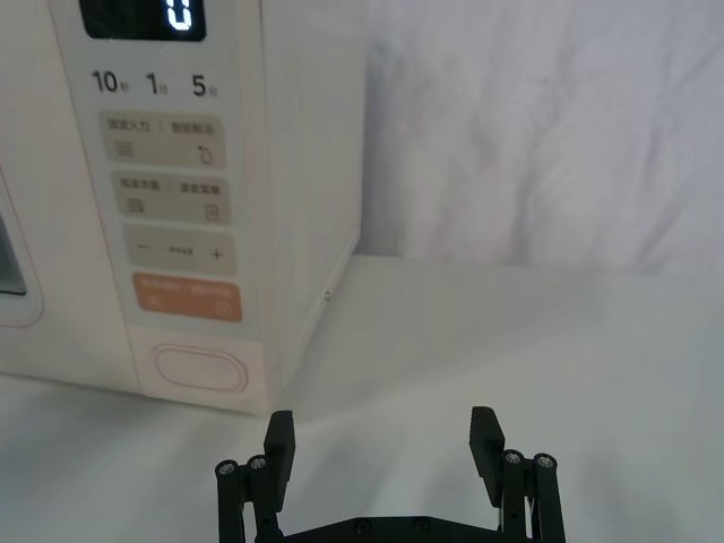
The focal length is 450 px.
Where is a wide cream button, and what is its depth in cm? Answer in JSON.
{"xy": [200, 369], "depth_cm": 25.0}
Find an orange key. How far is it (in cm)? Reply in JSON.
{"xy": [187, 296], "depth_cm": 22.8}
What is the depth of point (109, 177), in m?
0.205
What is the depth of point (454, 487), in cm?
23.4
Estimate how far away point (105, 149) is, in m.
0.200
